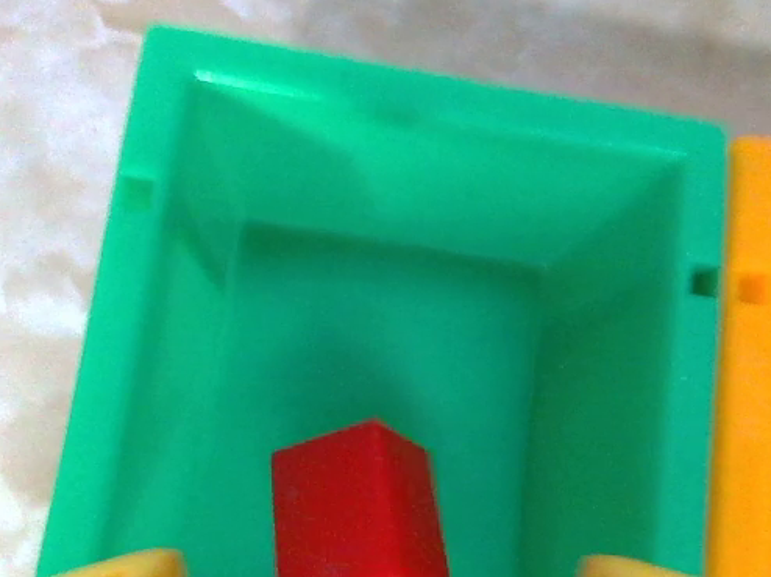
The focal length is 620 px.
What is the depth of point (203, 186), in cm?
13.9
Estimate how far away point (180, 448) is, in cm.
15.6
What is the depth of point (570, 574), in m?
0.148
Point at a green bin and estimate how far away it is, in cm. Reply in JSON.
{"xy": [472, 265], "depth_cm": 19.6}
